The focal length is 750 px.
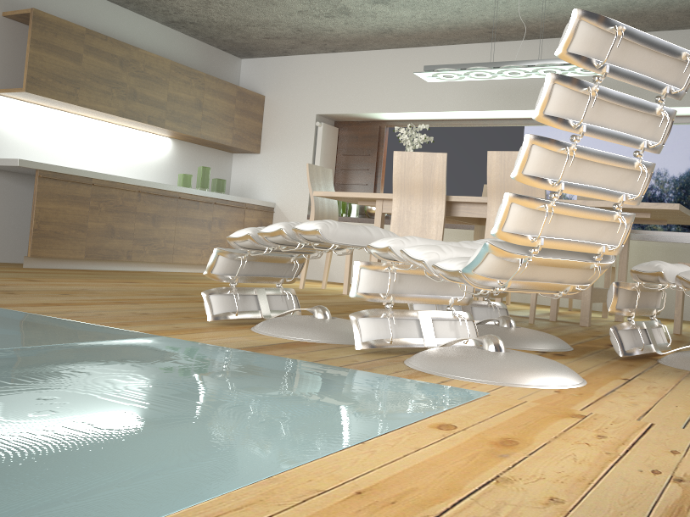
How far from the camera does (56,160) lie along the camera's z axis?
6.50 meters

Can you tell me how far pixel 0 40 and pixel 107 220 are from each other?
1657 millimetres

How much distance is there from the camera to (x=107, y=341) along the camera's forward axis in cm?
223

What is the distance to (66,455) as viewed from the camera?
1.09 meters

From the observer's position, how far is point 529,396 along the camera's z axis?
1.93 m

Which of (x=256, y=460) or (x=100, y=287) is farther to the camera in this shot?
(x=100, y=287)

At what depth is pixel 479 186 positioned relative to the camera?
7597 millimetres

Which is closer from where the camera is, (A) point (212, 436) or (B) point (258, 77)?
(A) point (212, 436)

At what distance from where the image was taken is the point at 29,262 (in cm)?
570

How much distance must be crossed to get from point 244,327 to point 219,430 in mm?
1631

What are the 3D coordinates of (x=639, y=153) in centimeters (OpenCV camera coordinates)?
(83, -30, 211)

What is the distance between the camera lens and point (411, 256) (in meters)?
2.25

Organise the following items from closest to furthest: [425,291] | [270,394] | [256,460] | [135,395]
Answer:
[256,460] → [135,395] → [270,394] → [425,291]

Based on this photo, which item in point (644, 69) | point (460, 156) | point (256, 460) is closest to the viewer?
point (256, 460)

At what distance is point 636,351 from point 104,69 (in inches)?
201

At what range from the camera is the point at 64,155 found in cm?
658

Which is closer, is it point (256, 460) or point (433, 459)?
point (256, 460)

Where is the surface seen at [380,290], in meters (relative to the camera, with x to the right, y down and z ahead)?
(0.12, 0.11, 2.51)

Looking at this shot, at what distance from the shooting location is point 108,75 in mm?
6432

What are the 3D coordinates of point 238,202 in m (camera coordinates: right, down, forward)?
(-1.10, -0.57, 7.74)

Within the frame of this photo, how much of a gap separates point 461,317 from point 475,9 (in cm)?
428

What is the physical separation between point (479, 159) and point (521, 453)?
21.3 ft

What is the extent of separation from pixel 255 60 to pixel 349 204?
205 centimetres
